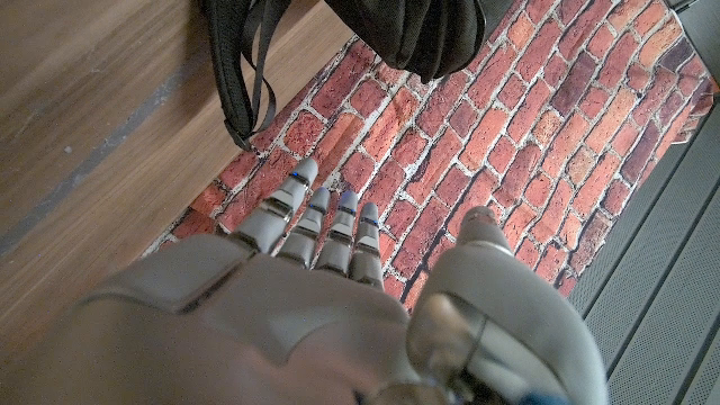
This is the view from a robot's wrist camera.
### How far into the scene is point (165, 33), counting from the camera in centimeters?
20.9 cm.

### How far away from the viewer does point (188, 131) sit in centimeters?
32.2 cm.

### In terms of distance from the camera, by what margin does point (217, 207) exceed point (190, 61) in centimeters?
23.3 cm.

### Of point (135, 171) and point (222, 208), which is a longer way from the camera?
Point (222, 208).

### What depth does the camera see point (378, 110) at in centimeters?
56.5 cm.

### Please give distance of point (217, 207) from point (165, 33). (Unit: centimeters)
32.3 cm.

